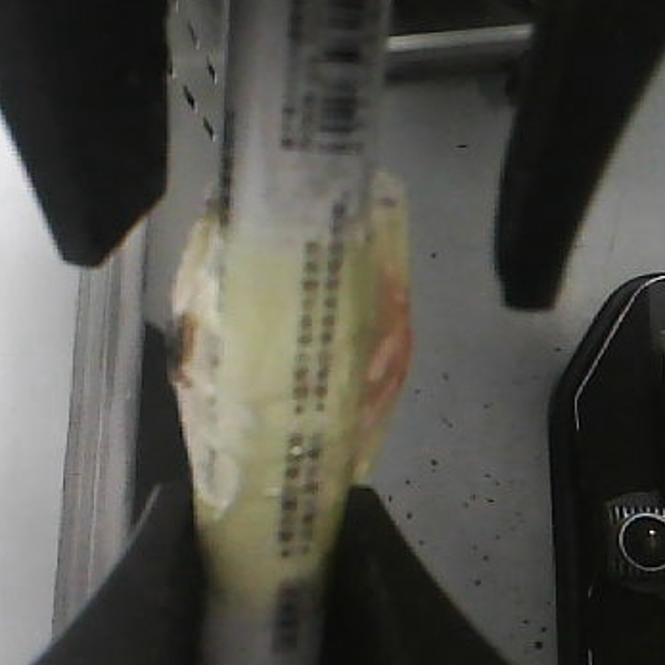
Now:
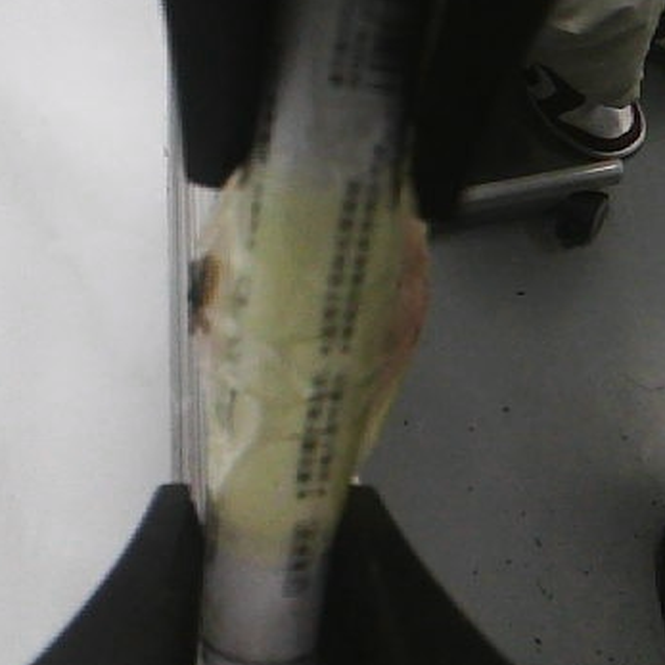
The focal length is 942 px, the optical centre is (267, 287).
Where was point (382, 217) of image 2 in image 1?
moved
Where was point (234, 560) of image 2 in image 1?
moved
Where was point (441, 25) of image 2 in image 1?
moved
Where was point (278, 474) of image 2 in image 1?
moved
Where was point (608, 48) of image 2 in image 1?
out of view
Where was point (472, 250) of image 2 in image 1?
[422, 98]
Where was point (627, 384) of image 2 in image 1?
hidden
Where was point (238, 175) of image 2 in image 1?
moved
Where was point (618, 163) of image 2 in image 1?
hidden
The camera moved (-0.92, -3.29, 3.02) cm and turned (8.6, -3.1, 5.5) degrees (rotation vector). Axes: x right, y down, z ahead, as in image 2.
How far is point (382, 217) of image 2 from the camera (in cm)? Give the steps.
In image 1: it moved, so can't triangulate
Depth by eye ≈ 9.2 cm
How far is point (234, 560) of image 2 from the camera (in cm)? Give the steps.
In image 1: it moved, so can't triangulate
Depth by eye ≈ 10.3 cm
